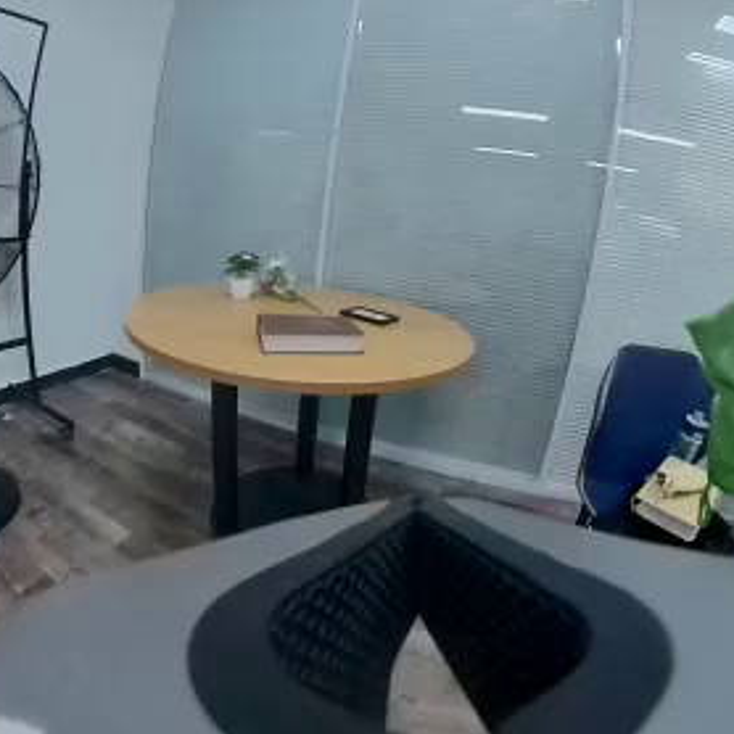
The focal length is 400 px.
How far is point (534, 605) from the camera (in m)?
0.064
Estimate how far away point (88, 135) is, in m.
1.453
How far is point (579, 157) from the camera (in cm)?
138.8
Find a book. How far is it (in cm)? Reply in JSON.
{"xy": [307, 333], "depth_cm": 81.7}
